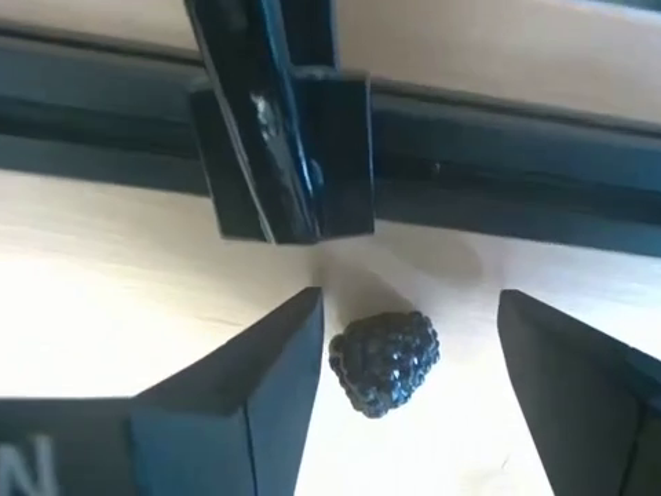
required lateral move for the black frame rail located at x=508, y=179: Right
camera depth of the black frame rail located at x=508, y=179: 3.0 in
Up/down to aim the gripper at the black frame rail located at x=508, y=179 (camera frame): Up
